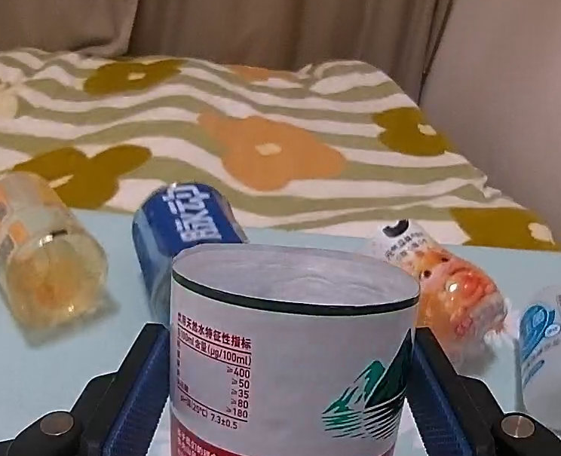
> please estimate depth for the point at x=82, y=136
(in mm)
About 820 mm.
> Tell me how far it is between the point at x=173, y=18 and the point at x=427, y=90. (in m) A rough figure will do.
About 0.86 m.
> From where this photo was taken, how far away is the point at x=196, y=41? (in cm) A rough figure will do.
About 139 cm.
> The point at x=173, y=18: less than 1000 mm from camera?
No.
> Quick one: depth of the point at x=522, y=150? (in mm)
About 984 mm.
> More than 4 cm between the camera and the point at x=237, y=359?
Yes.
